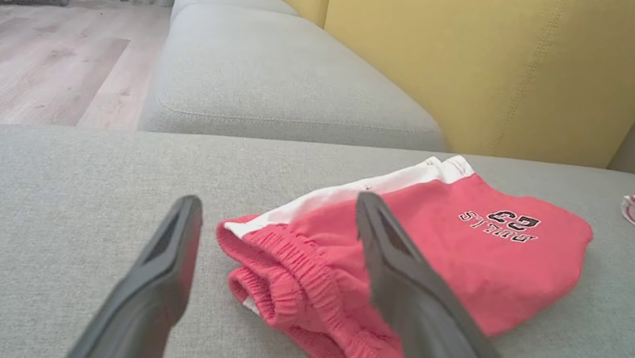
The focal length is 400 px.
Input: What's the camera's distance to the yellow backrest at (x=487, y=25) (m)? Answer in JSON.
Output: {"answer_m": 0.75}
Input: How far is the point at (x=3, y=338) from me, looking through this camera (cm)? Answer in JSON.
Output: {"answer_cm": 20}
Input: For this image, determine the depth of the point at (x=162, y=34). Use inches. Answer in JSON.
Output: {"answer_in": 94}
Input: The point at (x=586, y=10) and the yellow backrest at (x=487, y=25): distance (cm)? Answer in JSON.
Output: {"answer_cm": 15}
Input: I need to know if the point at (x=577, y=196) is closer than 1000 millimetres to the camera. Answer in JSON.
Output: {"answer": true}
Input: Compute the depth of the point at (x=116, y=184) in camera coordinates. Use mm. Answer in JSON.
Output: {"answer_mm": 334}
